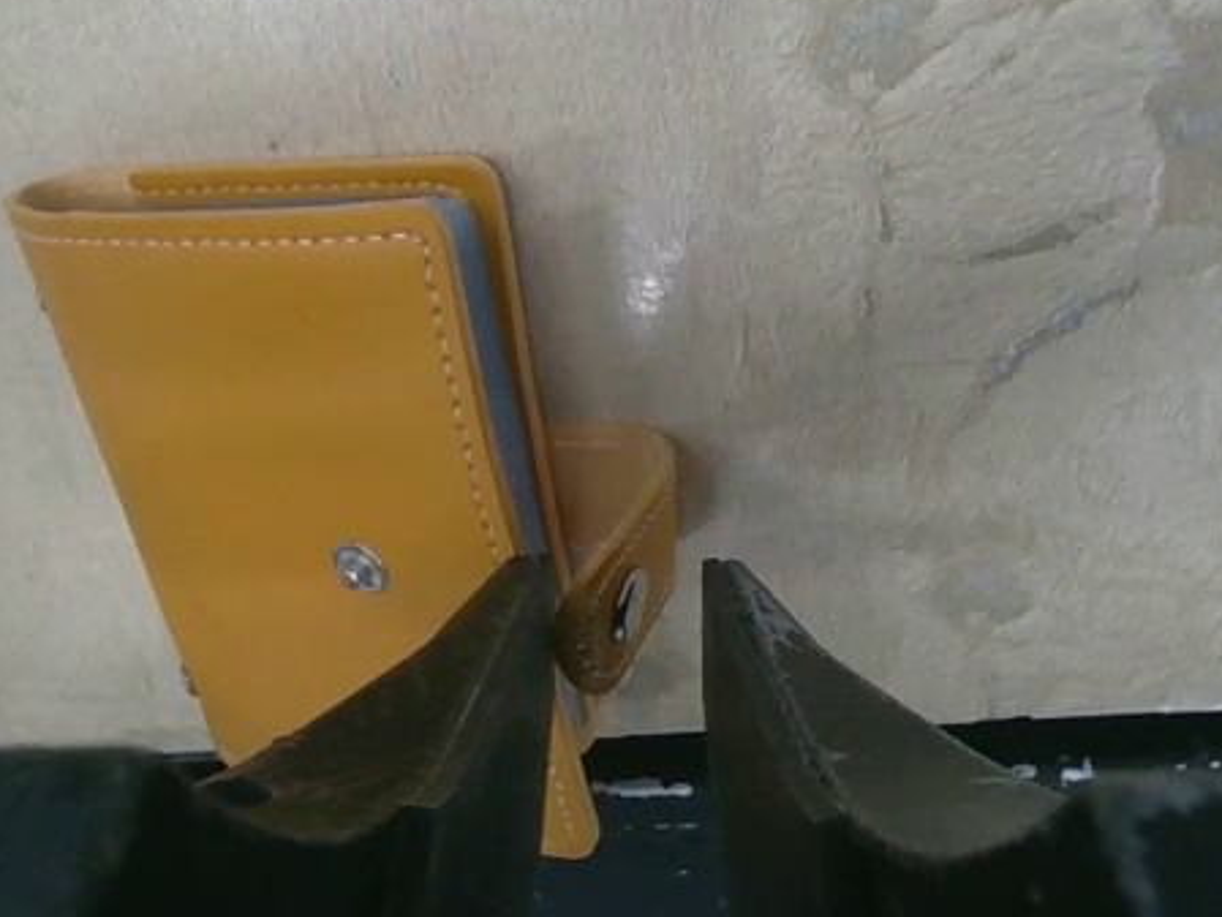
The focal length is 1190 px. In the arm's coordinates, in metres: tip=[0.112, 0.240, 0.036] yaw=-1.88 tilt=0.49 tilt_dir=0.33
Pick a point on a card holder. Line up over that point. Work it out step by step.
Card holder: at (278, 297)
Going straight down, the gripper lands at: (639, 575)
Offset right in the picture ≈ -0.043 m
Offset up in the picture ≈ 0.036 m
Picture right, in the arm's axes = (cos(yaw), sin(yaw)) = (cos(-1.88), sin(-1.88)) = (-0.304, -0.953)
Picture up, in the arm's axes = (-sin(yaw), cos(yaw)) = (0.953, -0.304)
Move = offset right * picture right + offset up * picture up = -0.043 * (-0.304, -0.953) + 0.036 * (0.953, -0.304) = (0.047, 0.030) m
New position = tip + move = (0.112, 0.240) + (0.047, 0.030) = (0.159, 0.270) m
Length of the move = sqrt(0.047^2 + 0.030^2) = 0.056 m
Lined up before the move (within 0.02 m)? 0.056 >= 0.02, so no
